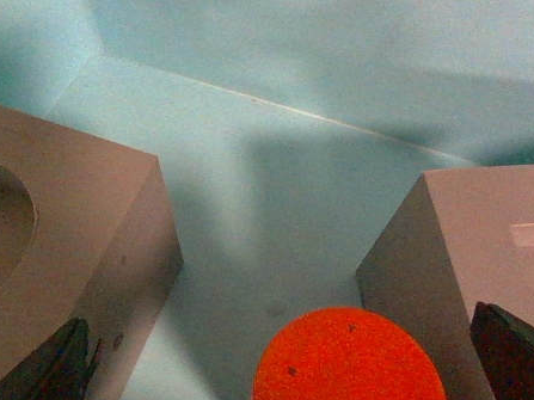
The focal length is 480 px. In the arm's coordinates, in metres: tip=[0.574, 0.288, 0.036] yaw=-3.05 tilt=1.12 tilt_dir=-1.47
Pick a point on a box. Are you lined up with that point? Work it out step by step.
Box: at (510, 237)
Spot straight below the gripper: (254, 354)
Error right in the image ≈ 0.071 m
Error up in the image ≈ 0.033 m
Image right, in the arm's axes = (cos(yaw), sin(yaw)) = (cos(-3.05), sin(-3.05)) = (-0.996, -0.091)
Image up, in the arm's axes = (-sin(yaw), cos(yaw)) = (0.091, -0.996)
Move = error right * image right + error up * image up = 0.071 * (-0.996, -0.091) + 0.033 * (0.091, -0.996) = (-0.068, -0.039) m
Target = tip + move = (0.574, 0.288) + (-0.068, -0.039) = (0.506, 0.249) m
Length of the move = sqrt((-0.068)^2 + (-0.039)^2) = 0.078 m
Lined up (within 0.02 m)? 0.078 >= 0.02, so no
